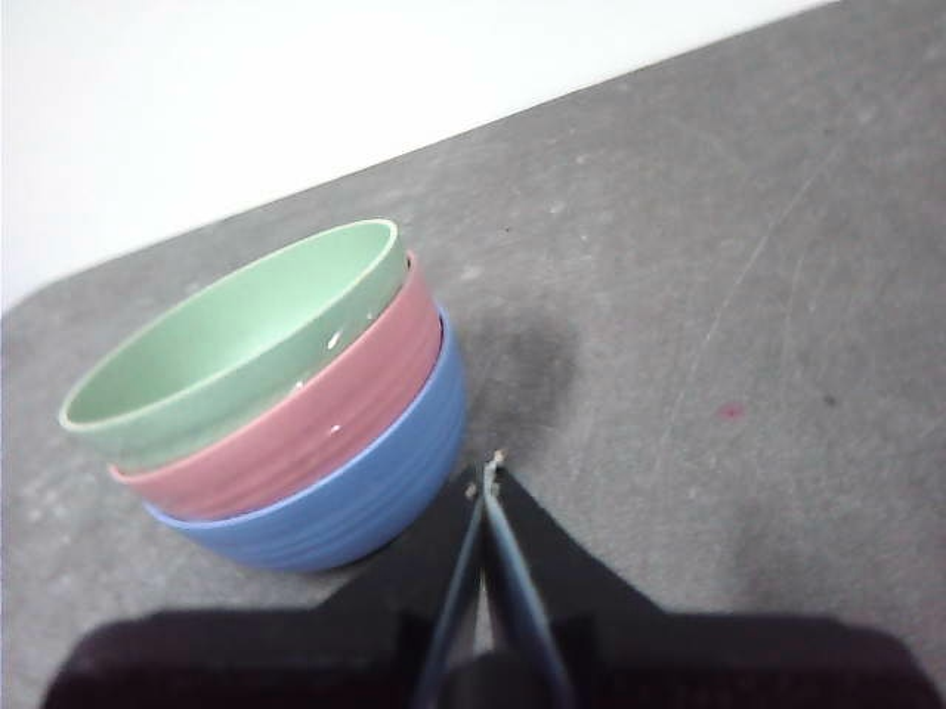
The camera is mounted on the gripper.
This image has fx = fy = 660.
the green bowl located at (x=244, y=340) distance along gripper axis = 0.212 m
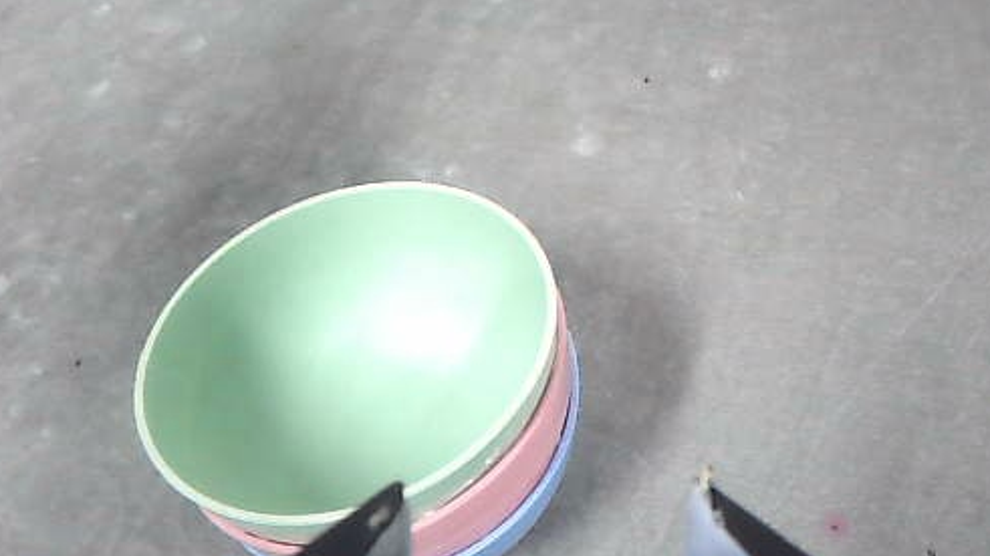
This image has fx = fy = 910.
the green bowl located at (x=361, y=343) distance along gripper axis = 0.248 m
